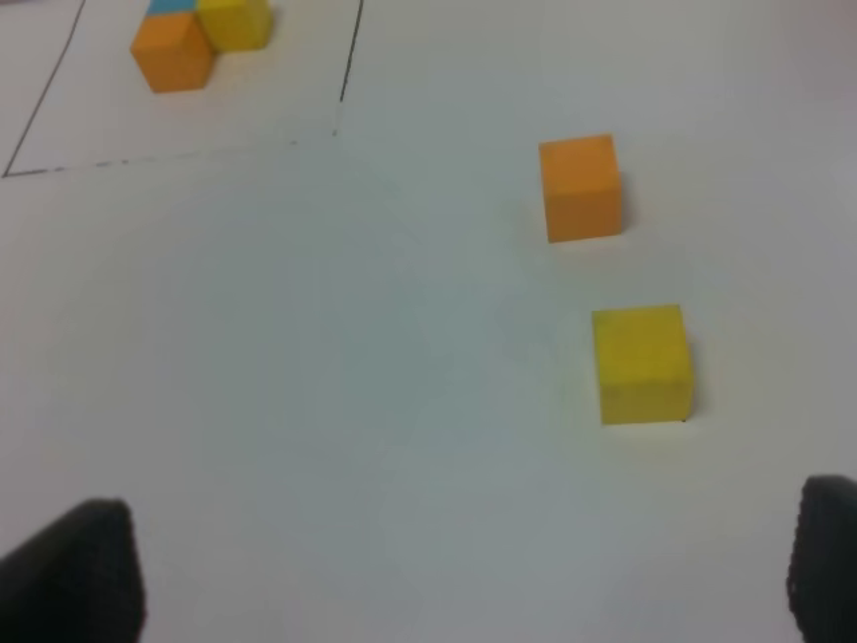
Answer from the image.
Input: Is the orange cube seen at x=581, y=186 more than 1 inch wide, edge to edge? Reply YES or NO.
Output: YES
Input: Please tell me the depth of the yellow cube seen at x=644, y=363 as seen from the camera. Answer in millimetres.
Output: 360 millimetres
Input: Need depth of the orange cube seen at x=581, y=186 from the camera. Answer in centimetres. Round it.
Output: 43 centimetres
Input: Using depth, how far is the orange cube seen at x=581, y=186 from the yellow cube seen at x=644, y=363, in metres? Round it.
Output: 0.12 metres
